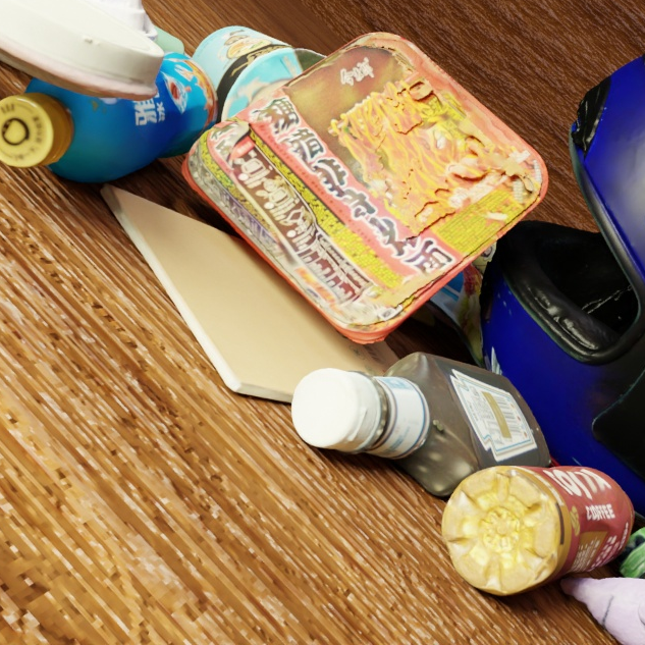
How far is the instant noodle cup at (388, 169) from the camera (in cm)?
58.3
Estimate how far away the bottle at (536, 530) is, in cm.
49.3
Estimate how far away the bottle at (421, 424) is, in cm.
49.1
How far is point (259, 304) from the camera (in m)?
0.524
